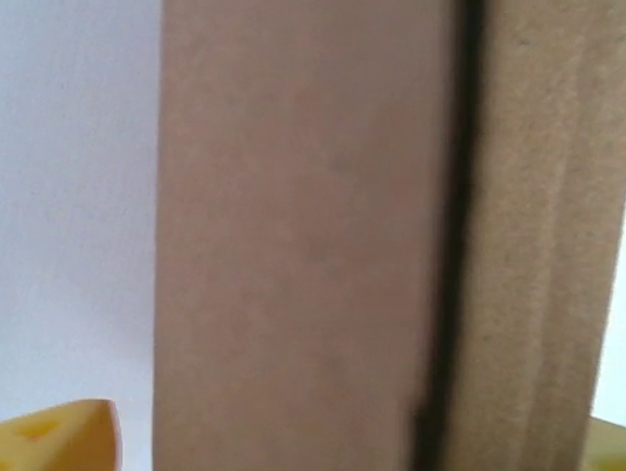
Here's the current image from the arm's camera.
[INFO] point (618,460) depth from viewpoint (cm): 7.2
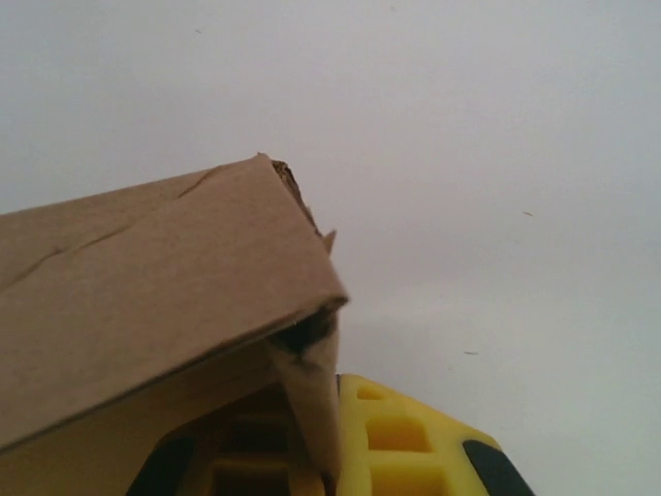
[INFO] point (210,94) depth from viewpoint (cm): 24.2
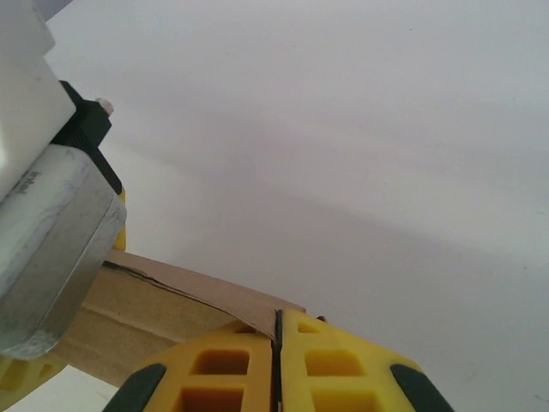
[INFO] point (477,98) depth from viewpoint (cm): 26.9
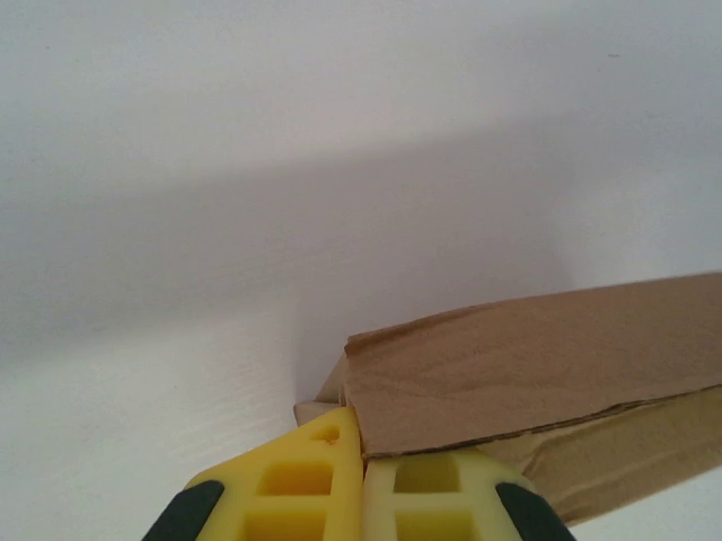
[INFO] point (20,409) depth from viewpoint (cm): 15.9
